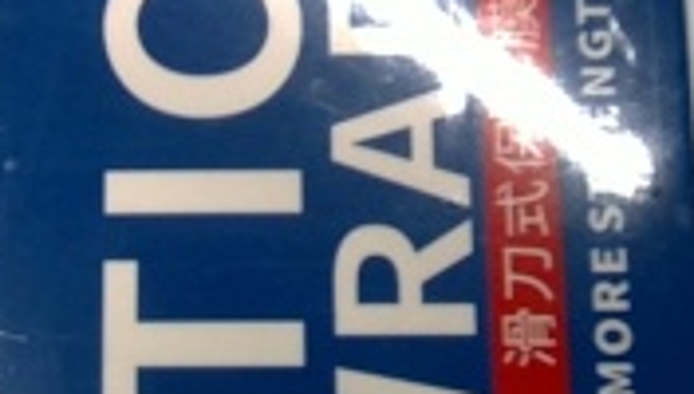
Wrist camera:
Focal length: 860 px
- Point to the box.
- (321,273)
